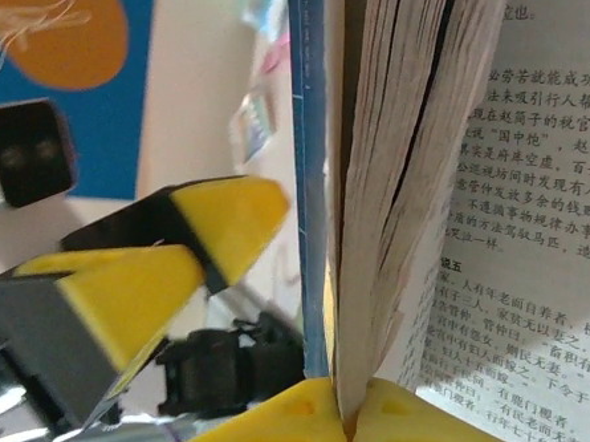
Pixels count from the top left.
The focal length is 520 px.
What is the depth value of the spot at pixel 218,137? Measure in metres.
~0.82 m.
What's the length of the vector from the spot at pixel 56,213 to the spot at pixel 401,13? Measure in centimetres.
~21 cm.
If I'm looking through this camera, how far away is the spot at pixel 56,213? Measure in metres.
~0.24 m.
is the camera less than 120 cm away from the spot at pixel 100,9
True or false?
True.
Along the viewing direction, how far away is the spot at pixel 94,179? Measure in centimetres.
~75 cm.
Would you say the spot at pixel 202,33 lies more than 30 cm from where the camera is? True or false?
True.
